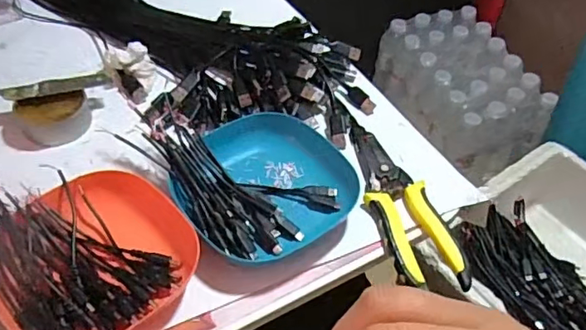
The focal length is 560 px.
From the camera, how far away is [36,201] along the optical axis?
1.406 feet

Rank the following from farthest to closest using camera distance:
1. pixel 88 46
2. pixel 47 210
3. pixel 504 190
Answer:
pixel 504 190 → pixel 88 46 → pixel 47 210

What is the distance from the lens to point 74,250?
16.56 inches

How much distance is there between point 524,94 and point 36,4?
2.659ft

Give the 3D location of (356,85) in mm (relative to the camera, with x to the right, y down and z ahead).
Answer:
(65, -81, 572)

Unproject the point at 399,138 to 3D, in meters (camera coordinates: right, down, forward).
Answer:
(0.103, -0.025, 0.535)

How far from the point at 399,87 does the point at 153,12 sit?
62.8 centimetres

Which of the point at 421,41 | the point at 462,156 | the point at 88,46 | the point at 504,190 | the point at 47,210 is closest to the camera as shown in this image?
the point at 47,210

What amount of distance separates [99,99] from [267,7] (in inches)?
9.27

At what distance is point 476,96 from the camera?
100.8 centimetres

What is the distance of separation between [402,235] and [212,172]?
166 mm

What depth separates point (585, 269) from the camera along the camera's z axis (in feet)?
2.511

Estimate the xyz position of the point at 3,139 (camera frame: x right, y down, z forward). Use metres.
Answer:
(-0.269, -0.024, 0.517)

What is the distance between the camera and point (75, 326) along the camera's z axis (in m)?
0.380

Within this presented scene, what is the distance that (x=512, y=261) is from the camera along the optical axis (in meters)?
0.627

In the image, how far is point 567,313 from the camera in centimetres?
60.0

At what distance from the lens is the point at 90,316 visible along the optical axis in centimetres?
38.5

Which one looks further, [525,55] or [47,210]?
[525,55]

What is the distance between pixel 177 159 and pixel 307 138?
11.4 centimetres

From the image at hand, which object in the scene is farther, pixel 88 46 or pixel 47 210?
pixel 88 46

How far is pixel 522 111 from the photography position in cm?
100.1

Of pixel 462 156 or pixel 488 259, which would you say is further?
pixel 462 156

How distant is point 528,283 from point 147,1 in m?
0.543
